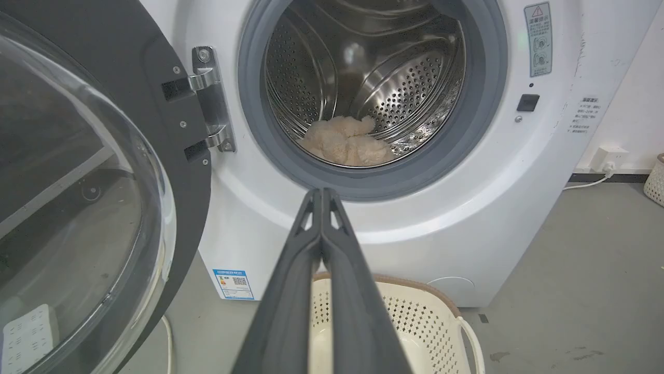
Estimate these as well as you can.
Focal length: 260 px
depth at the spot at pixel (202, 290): 0.637 m
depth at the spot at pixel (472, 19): 0.274 m
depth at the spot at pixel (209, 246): 0.481 m
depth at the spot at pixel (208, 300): 0.614 m
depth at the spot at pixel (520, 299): 0.600 m
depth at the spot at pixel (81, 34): 0.188 m
